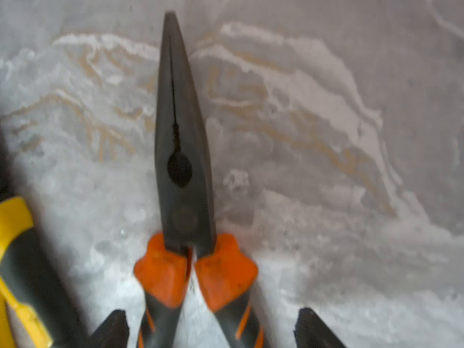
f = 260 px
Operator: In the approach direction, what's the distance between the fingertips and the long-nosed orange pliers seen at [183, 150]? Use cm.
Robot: About 1.0cm
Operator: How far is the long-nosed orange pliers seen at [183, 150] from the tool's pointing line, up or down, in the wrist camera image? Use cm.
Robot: 6.0cm up
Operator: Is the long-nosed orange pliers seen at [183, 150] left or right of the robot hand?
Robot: Left
